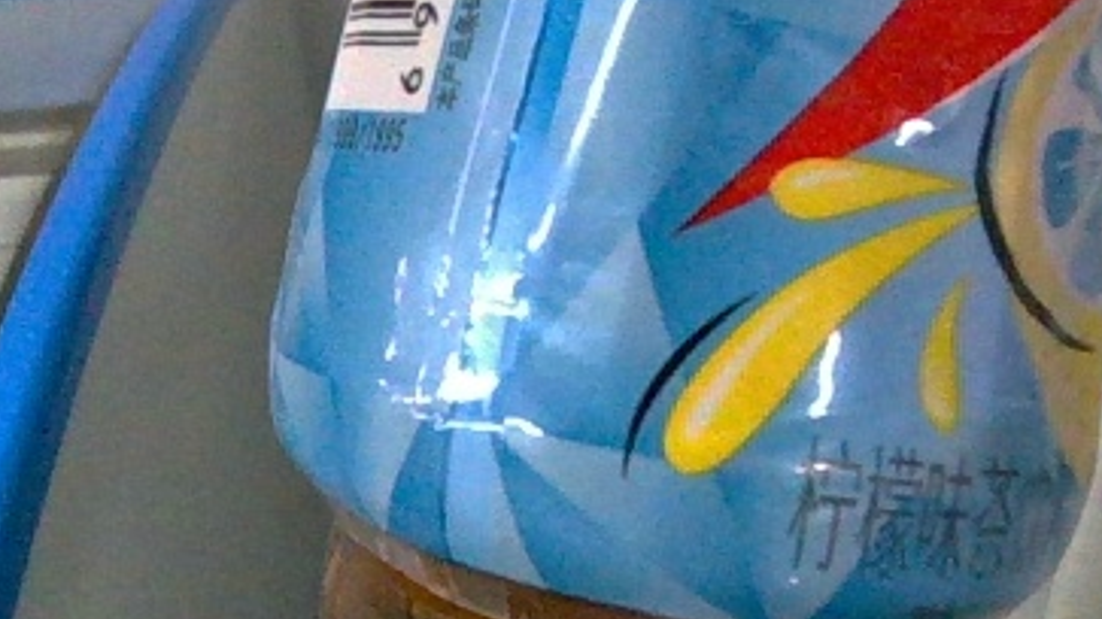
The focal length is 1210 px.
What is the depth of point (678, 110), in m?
0.06
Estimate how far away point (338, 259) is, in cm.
7.0
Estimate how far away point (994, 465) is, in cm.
6.6
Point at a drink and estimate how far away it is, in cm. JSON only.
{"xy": [699, 232], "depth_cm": 6.3}
